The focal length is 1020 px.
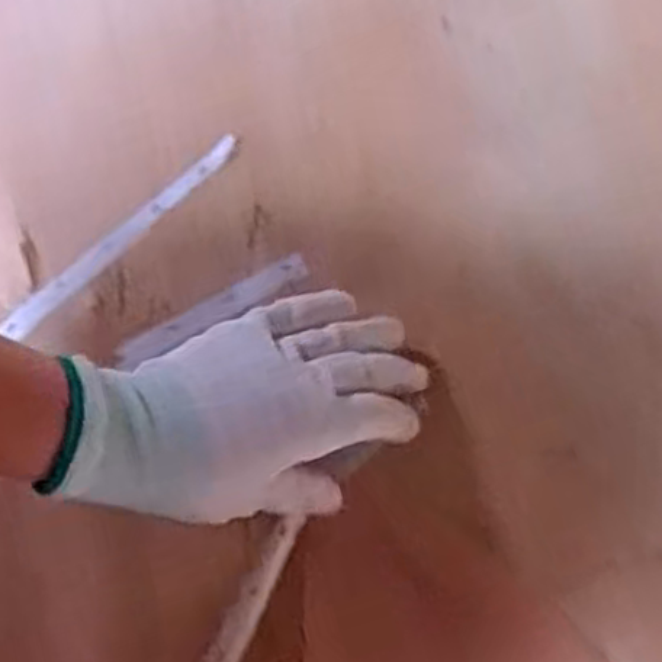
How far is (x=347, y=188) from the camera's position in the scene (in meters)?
0.559

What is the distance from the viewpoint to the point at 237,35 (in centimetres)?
58.7

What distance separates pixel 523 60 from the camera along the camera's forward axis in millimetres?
590

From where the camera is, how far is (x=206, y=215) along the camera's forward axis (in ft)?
1.765

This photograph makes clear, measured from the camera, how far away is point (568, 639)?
0.494 meters

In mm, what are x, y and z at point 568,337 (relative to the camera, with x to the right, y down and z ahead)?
(125, 3, 545)

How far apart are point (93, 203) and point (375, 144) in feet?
0.526

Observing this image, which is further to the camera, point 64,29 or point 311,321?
point 64,29

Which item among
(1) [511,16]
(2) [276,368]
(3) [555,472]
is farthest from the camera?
(1) [511,16]

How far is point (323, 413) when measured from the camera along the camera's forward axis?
448 millimetres

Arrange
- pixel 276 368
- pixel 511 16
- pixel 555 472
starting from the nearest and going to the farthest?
pixel 276 368 → pixel 555 472 → pixel 511 16

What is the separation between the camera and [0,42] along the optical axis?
1.934 ft

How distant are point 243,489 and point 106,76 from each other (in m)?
0.280

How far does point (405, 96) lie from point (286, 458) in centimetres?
24.0

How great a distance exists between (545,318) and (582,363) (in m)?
0.030

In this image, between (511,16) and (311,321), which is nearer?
(311,321)

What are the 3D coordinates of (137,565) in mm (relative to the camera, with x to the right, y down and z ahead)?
(-101, 122, 524)

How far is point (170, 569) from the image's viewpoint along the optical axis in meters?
0.527

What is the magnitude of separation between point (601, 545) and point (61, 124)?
1.214 feet

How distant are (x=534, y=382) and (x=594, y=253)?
0.085 meters

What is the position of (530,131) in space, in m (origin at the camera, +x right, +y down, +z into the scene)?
(0.113, -0.114, 0.583)

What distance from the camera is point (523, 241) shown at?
564 mm

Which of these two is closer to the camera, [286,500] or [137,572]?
[286,500]
